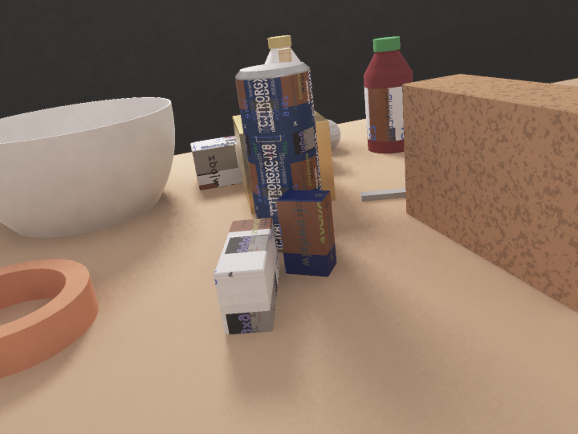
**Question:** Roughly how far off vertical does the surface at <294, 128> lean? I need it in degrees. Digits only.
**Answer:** 0

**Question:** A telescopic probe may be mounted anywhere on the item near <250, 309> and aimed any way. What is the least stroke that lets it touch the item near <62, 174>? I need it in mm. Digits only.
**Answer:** 154

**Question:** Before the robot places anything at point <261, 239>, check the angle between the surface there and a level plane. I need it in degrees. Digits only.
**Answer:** 0

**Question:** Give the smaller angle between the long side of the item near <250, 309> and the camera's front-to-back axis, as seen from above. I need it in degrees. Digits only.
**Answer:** 5

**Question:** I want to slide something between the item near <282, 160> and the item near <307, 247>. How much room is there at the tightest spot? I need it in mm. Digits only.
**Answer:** 11

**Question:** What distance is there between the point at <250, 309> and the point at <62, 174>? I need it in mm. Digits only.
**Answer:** 233

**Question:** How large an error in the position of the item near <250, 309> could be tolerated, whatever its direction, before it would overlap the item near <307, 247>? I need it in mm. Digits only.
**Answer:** 5

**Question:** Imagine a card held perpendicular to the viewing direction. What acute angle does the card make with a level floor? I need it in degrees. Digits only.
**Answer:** 68

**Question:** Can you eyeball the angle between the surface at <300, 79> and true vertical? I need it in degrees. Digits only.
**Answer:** 0

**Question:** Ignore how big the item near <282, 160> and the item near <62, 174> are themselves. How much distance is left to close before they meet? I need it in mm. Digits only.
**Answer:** 122

